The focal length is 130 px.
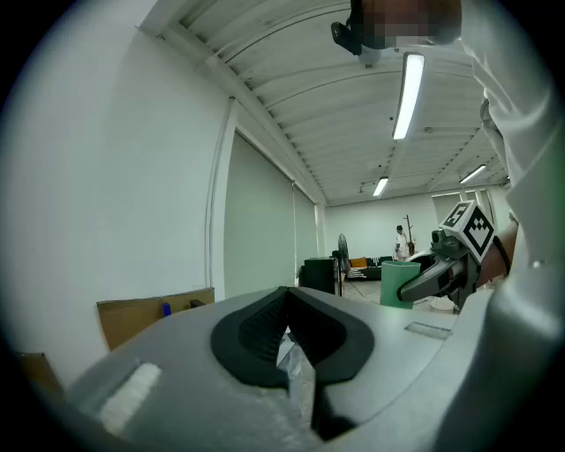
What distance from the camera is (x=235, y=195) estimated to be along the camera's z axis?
4.354 feet

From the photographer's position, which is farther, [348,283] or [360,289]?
[348,283]

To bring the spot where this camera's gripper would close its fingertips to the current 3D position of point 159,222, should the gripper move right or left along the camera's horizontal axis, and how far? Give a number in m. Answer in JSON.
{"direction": "left", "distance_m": 0.639}

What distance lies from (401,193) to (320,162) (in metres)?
3.526

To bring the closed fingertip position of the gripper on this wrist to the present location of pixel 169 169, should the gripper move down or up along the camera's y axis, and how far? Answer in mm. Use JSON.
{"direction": "up", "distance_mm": 368}

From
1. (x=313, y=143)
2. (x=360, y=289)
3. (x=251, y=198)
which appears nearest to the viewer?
(x=251, y=198)

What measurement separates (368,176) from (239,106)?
3302mm

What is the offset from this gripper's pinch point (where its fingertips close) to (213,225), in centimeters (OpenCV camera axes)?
(-46.4, -4.5, 69.8)

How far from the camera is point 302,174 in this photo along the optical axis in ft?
8.899

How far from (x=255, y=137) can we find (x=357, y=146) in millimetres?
1827

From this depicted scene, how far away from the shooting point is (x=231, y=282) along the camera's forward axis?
1.155 meters

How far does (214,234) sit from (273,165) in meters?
1.693

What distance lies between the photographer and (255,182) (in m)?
1.652

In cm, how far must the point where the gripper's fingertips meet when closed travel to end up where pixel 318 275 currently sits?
182.0

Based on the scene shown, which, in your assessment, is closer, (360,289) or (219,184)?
(219,184)

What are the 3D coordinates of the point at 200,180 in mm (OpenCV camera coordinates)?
(-549, -291, 781)

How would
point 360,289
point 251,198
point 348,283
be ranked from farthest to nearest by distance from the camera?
point 348,283 > point 360,289 > point 251,198

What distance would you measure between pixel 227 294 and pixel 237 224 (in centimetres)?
68.3

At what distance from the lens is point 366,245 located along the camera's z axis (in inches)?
165.25

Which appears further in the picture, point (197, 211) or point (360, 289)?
point (360, 289)

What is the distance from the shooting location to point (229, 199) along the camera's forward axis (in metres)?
1.259

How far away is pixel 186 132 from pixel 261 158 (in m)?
1.261

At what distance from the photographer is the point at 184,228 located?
66.3cm

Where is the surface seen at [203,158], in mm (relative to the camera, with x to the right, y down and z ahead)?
(-562, -463, 801)

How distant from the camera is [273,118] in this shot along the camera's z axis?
61.45 inches

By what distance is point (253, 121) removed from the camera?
4.374ft

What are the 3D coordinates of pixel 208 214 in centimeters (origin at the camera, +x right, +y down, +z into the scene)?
(-49.2, -6.7, 81.1)
